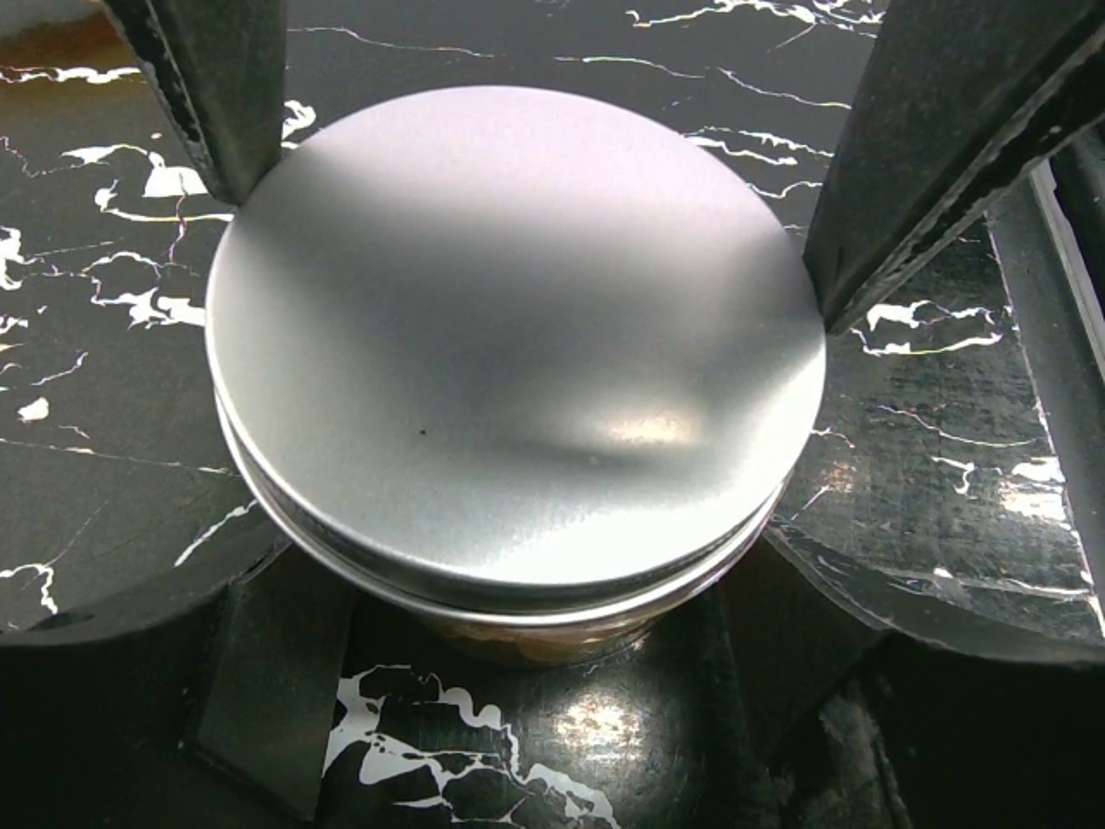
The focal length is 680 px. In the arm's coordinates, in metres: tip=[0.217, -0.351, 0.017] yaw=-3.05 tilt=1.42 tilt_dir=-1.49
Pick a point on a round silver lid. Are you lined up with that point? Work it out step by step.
Round silver lid: pixel (515, 337)
Spot straight below the gripper: (546, 507)
Gap right in the image ≈ -0.008 m
Gap up in the image ≈ -0.007 m (measured parallel to the ground, though from here the point appears above the landing spot)
Image right, in the arm's axes = (cos(yaw), sin(yaw)) = (cos(-3.05), sin(-3.05)) = (-0.996, -0.091)
Image up, in the arm's axes = (-sin(yaw), cos(yaw)) = (0.091, -0.996)
Move = gap right * image right + gap up * image up = -0.008 * (-0.996, -0.091) + (-0.007) * (0.091, -0.996) = (0.007, 0.008) m
Target = tip + move = (0.217, -0.351) + (0.007, 0.008) = (0.224, -0.343) m
Distance to move = sqrt(0.007^2 + 0.008^2) = 0.011 m
Lined up (within 0.02 m)? 0.011 < 0.02, so yes
